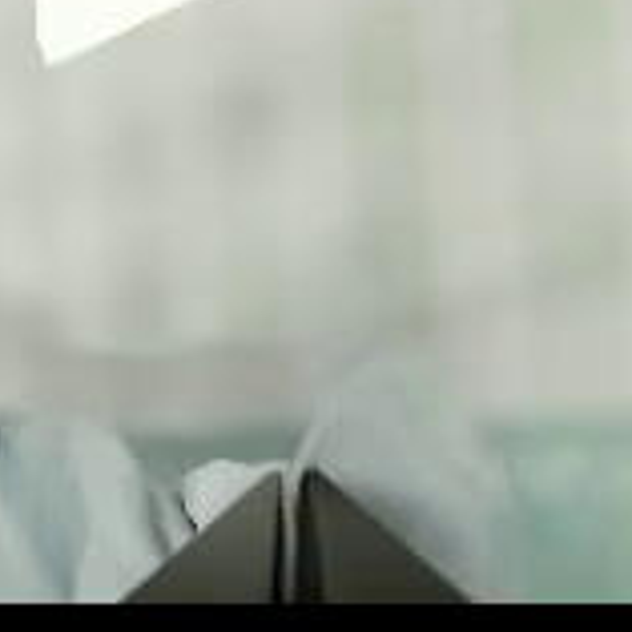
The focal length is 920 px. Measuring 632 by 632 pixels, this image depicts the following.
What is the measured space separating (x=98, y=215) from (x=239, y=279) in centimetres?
10.8

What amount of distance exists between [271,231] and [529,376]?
14.2cm

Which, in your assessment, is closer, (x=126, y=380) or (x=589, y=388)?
(x=589, y=388)

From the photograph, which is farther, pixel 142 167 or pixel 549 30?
pixel 142 167

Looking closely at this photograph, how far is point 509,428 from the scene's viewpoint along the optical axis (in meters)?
0.360

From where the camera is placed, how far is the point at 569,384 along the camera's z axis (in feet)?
1.145

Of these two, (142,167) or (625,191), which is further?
(142,167)

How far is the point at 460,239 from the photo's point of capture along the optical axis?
37.6 centimetres

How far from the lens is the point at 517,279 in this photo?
36.2cm

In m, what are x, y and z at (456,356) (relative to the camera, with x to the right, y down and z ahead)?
(0.057, 0.016, 0.376)

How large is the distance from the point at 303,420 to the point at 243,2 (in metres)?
0.202

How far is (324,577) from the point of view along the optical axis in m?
0.153

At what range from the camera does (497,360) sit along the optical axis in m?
0.366

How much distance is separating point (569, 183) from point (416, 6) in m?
0.103

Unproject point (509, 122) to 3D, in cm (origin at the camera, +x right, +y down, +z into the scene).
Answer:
(7.5, -7.5, 36.3)

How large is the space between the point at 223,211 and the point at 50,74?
16.2cm

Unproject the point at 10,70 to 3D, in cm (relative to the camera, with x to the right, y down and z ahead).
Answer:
(-18.5, -14.9, 55.3)

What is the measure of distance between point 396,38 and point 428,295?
11.1 cm

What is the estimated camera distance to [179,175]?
0.468 m

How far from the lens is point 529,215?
359mm

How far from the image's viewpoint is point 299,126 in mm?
424
